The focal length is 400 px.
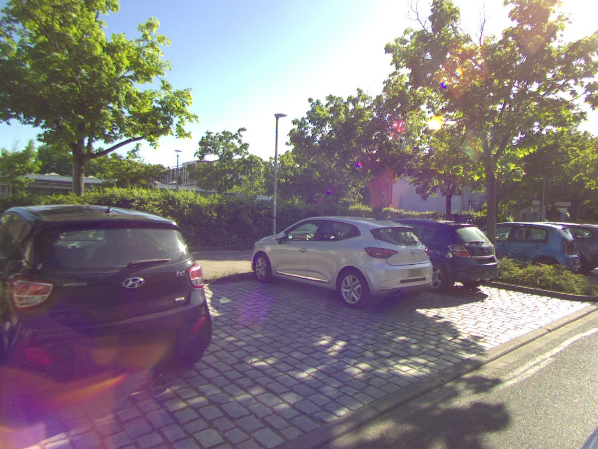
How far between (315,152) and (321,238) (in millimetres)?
14557

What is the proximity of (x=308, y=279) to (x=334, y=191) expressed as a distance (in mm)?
33784

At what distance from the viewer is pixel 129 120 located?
38.8 ft

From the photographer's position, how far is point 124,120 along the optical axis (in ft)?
38.0

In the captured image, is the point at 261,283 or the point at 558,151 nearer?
the point at 261,283

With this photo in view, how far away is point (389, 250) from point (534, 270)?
5.04m

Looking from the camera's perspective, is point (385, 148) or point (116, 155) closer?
point (385, 148)

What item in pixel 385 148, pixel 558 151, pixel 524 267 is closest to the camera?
pixel 524 267

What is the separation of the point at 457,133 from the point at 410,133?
5.30m

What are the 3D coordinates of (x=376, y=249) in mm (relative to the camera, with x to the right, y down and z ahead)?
(1210, 378, 6368)

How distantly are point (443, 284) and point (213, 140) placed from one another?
2859 centimetres

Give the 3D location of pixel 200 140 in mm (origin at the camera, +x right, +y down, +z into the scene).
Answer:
(-8155, -6721, 33372)

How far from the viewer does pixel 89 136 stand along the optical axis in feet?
38.6

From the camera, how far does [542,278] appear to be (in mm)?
9118

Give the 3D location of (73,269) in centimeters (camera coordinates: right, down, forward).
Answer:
(-164, 32, 293)

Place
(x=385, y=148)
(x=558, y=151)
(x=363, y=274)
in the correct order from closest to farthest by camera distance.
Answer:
1. (x=363, y=274)
2. (x=385, y=148)
3. (x=558, y=151)

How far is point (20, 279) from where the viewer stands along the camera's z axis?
112 inches

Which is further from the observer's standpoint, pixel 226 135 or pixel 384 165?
pixel 226 135

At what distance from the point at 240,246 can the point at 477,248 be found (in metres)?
7.82

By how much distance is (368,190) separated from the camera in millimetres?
22832

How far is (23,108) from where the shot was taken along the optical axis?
10946mm

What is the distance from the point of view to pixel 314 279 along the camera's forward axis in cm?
736

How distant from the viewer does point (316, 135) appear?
2043cm
